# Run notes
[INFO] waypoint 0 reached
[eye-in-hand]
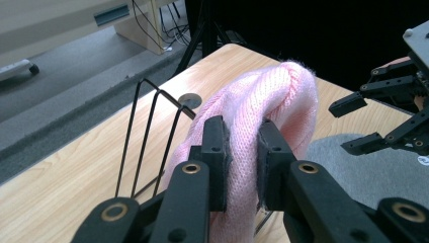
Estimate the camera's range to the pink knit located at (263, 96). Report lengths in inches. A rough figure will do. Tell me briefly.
Roughly 4 in from the viewpoint.

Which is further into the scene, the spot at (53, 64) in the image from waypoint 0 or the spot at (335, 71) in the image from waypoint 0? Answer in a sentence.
That's the spot at (53, 64) in the image from waypoint 0.

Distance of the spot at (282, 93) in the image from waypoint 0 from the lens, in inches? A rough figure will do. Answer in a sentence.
The spot at (282, 93) in the image from waypoint 0 sits about 4 in away.

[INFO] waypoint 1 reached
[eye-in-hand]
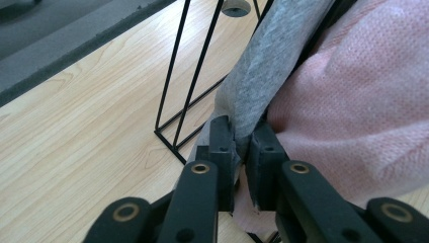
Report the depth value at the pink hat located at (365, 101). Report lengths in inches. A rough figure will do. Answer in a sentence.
It's about 3 in away.

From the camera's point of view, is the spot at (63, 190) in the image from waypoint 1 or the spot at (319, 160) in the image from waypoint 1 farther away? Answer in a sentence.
The spot at (63, 190) in the image from waypoint 1 is the more distant one.

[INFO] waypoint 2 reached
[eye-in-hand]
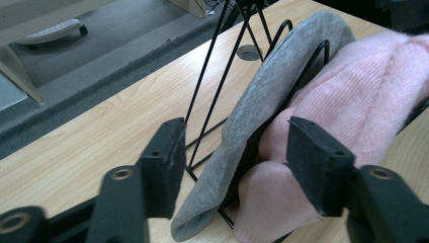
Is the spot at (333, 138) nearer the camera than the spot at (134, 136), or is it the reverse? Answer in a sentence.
The spot at (333, 138) is closer.

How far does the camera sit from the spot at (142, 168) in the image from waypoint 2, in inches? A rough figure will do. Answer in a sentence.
I'd say 3 in.

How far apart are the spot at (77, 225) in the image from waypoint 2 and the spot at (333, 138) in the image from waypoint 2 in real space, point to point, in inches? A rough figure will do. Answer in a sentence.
My estimate is 3 in.

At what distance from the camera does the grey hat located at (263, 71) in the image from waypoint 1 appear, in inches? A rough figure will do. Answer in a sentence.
It's 3 in away.

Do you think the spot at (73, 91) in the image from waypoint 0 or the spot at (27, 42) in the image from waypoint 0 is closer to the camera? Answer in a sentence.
The nearer one is the spot at (27, 42) in the image from waypoint 0.

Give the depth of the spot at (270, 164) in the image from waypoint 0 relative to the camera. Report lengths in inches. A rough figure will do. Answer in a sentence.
The depth is 3 in.

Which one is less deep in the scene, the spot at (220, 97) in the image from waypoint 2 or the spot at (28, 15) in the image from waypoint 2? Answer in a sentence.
It looks like the spot at (220, 97) in the image from waypoint 2 is nearer.

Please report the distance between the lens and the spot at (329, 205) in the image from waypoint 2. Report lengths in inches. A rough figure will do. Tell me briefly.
3 in or so.

